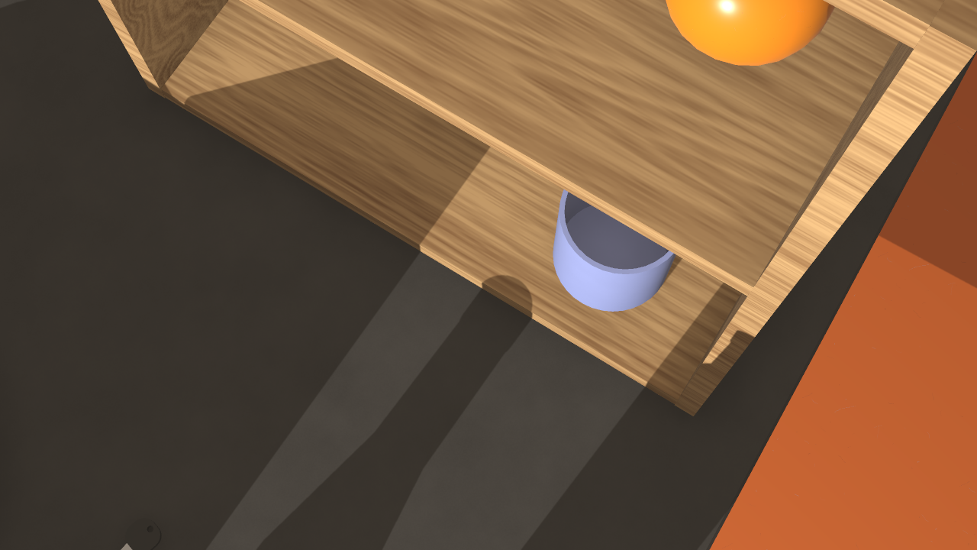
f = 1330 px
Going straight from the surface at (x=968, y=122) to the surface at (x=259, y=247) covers 1323 millimeters.
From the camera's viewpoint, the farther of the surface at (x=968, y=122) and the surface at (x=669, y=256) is the surface at (x=968, y=122).
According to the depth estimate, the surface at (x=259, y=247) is 863 millimeters from the camera.
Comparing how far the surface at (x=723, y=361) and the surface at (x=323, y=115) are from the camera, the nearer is the surface at (x=723, y=361).
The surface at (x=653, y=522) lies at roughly 811 millimeters from the camera.
